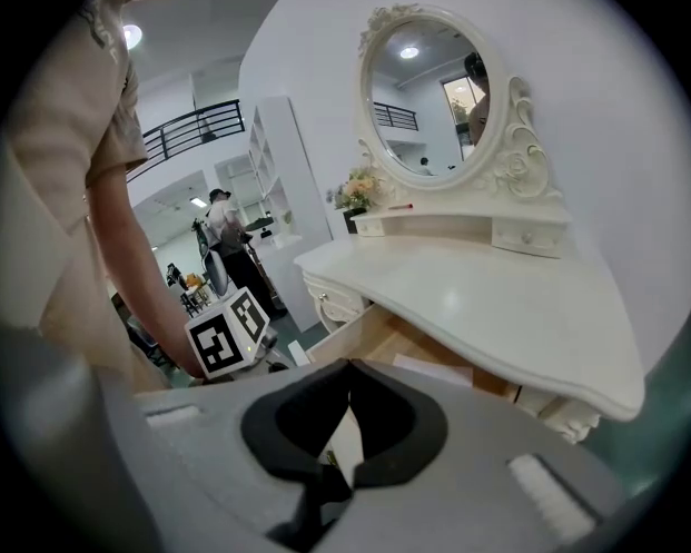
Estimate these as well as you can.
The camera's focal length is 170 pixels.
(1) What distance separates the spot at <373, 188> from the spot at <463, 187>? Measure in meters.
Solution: 0.375
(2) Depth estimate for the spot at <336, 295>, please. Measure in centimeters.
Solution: 53.0
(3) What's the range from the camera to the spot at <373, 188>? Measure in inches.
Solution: 26.8
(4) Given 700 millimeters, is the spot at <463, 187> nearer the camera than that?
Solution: Yep.
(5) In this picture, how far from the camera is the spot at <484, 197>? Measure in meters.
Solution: 0.380
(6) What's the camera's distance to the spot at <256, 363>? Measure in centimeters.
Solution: 18.1
